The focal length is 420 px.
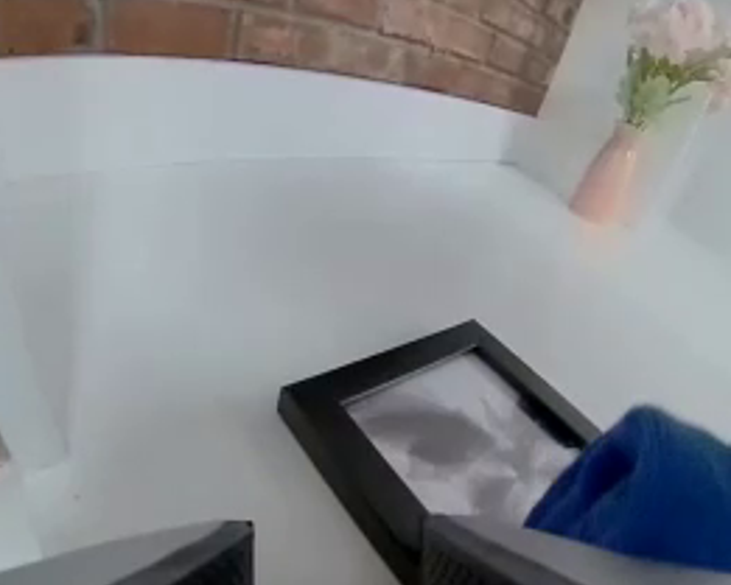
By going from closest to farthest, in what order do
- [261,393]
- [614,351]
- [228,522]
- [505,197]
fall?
[228,522]
[261,393]
[614,351]
[505,197]

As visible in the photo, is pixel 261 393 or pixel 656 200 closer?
pixel 261 393

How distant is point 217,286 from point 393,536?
0.452ft

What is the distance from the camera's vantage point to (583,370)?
0.735 ft

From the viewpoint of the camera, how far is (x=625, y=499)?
63 mm

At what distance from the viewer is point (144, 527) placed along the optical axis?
101mm

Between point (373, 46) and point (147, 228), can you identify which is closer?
point (147, 228)

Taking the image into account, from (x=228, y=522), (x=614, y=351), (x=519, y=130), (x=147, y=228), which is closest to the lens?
(x=228, y=522)

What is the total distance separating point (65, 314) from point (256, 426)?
95 mm

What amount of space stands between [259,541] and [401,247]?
0.21 metres

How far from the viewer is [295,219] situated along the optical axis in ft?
0.90

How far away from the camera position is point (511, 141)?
24.50 inches

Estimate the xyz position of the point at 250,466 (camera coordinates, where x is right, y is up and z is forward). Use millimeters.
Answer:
(-37, -56, 127)

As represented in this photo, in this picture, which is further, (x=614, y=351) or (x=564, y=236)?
(x=564, y=236)

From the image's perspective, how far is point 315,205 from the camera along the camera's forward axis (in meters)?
0.30

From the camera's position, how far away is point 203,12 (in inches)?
12.51

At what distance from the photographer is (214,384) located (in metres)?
0.15

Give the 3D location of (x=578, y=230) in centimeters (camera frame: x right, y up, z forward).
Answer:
(24.3, 7.1, 45.7)

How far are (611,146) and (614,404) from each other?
426 mm

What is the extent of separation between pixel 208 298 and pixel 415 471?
0.389 ft

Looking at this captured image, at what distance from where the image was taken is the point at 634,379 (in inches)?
9.15

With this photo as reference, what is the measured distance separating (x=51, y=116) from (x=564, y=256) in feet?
1.37

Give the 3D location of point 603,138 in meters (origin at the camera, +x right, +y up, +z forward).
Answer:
(0.328, 0.212, 0.529)
